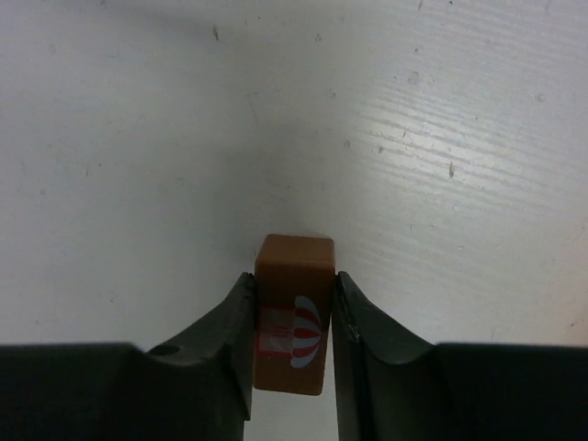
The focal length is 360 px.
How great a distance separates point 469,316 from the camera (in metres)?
0.166

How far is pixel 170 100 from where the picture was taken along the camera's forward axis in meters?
0.147

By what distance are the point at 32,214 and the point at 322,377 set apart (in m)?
0.151

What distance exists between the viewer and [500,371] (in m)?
0.033

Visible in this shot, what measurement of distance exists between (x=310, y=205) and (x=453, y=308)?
81mm

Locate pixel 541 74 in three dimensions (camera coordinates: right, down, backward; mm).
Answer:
(91, -55, -134)

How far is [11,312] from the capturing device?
18.6 cm

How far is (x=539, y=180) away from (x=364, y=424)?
0.415 feet

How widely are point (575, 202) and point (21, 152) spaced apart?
238mm

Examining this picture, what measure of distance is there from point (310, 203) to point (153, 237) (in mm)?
74

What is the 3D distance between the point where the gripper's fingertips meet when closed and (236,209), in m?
0.040

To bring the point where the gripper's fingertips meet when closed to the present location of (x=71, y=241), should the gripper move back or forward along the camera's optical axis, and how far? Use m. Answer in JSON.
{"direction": "forward", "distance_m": 0.021}

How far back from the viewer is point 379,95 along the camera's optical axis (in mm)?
140

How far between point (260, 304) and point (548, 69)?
138 mm

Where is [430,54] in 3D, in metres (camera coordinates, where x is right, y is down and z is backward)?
(0.050, -0.063, -0.134)

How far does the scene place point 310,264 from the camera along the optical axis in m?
0.126

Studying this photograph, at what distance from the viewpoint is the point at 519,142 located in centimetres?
14.1

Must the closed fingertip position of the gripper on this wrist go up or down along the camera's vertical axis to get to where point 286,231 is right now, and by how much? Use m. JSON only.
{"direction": "up", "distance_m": 0.020}

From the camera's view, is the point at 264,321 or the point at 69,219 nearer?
the point at 264,321

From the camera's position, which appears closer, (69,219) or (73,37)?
(73,37)

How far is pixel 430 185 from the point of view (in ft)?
0.489

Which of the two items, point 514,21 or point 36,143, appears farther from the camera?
point 36,143

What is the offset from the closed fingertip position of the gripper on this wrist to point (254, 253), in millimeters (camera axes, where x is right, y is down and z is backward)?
(-18, -10, -16)

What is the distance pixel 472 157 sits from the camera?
0.474 ft

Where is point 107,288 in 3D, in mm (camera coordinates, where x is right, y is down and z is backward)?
(-94, 32, -176)
